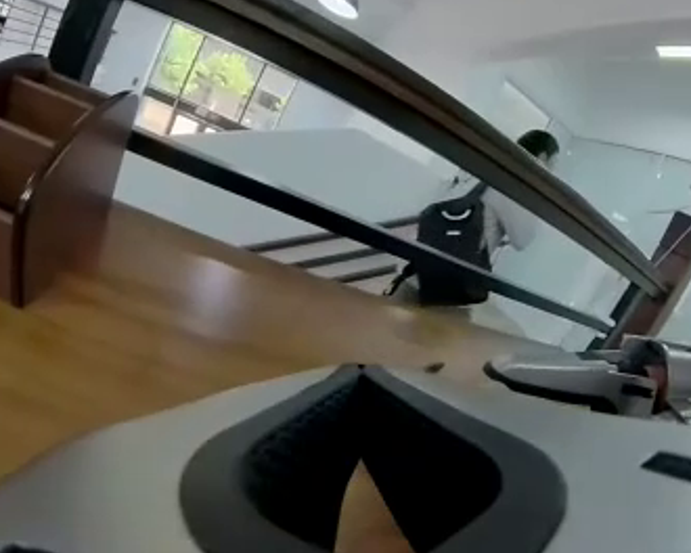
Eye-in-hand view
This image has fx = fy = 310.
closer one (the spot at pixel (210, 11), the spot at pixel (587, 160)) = spot at pixel (210, 11)
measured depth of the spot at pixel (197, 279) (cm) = 28.9
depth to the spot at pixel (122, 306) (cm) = 21.2
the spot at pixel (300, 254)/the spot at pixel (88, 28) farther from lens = spot at pixel (300, 254)
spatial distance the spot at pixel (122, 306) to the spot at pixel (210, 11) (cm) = 32.3
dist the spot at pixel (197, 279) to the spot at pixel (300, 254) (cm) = 187.6
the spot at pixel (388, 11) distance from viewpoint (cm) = 405.0
